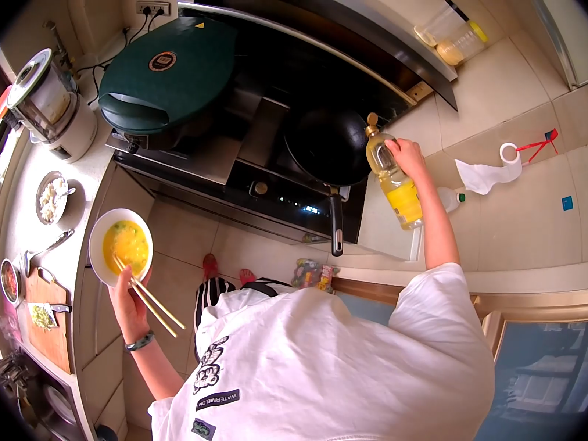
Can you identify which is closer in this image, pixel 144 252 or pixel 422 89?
pixel 144 252

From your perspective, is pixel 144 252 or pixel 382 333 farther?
pixel 144 252

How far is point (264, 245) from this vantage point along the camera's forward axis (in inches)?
56.27

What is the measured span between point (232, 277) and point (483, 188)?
1.38 m

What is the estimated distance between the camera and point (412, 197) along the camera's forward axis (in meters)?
0.49

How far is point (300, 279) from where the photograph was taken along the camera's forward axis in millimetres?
1378

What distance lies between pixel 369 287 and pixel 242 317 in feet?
3.99

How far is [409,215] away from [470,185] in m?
0.28

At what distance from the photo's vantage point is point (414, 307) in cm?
33.9

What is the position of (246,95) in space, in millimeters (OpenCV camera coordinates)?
(-160, -406, 647)

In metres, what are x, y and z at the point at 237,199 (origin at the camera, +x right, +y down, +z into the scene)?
(-0.271, -0.100, 1.057)

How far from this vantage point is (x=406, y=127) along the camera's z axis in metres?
0.73

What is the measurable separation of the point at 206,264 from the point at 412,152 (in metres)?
1.25

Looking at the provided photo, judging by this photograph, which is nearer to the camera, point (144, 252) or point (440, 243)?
point (144, 252)

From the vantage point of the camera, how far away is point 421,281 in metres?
0.38

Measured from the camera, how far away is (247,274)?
139.8 cm

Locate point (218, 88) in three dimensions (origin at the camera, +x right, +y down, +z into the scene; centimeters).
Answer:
(-15.9, -27.2, 39.3)

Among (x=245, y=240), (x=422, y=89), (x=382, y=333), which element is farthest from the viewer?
(x=245, y=240)

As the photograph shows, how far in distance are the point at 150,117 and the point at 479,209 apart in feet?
3.25

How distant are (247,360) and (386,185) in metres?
0.49

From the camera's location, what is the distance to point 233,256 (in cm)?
141.6

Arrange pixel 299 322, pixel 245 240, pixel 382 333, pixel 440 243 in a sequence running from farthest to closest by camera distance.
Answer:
pixel 245 240, pixel 440 243, pixel 299 322, pixel 382 333

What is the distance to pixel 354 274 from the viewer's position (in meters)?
1.16
